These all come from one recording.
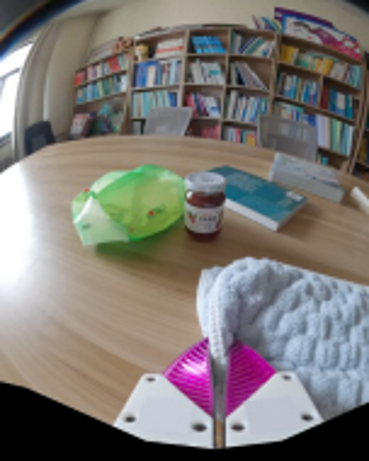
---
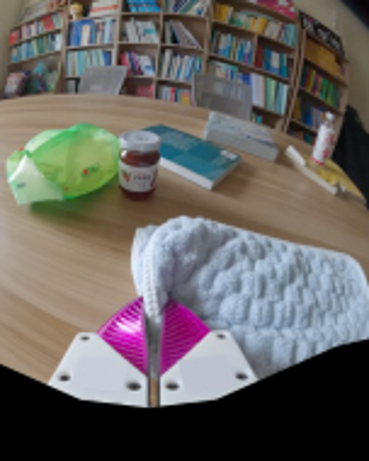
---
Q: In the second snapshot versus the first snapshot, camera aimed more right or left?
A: right
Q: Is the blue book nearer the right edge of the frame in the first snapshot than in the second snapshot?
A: yes
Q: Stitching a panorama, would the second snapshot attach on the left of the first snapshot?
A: no
